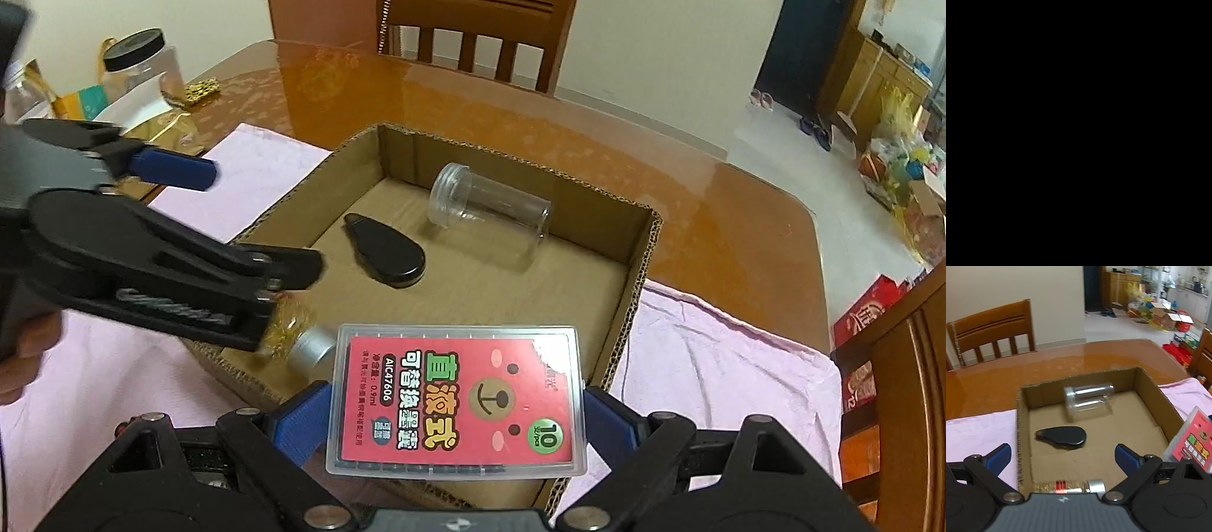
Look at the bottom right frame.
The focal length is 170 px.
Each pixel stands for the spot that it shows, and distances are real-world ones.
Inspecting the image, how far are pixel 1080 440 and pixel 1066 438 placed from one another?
24mm

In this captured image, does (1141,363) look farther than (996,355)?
No

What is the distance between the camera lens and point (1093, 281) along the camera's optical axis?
10.714 feet

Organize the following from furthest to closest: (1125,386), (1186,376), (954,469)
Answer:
(1186,376) > (1125,386) > (954,469)

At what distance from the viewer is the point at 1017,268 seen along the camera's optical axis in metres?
1.346

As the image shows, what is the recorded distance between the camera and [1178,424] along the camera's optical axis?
0.819ft

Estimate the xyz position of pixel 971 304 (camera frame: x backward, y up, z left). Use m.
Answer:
(-1.433, 1.063, 1.157)

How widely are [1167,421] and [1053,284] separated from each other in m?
1.888

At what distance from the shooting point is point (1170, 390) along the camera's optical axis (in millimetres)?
404

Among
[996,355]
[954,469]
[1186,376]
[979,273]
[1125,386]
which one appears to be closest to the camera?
[954,469]

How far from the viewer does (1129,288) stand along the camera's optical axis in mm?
3029

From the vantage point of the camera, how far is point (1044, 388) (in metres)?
0.325

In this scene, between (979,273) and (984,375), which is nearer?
(984,375)

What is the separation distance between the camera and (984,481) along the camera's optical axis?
6.5cm

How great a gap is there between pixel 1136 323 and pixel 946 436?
128.41 inches

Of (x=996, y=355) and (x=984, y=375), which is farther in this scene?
(x=996, y=355)

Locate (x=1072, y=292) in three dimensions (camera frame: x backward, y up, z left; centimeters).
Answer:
(-171.5, 121.6, 5.2)

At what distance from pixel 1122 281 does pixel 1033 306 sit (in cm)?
238.6

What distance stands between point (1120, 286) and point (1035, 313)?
2.329m

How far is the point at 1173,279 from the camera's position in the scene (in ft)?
10.268

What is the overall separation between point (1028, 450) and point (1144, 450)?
7.66 inches

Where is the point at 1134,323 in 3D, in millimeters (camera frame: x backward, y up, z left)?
(-2867, 1387, -1041)

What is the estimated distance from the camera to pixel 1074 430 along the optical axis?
293 millimetres
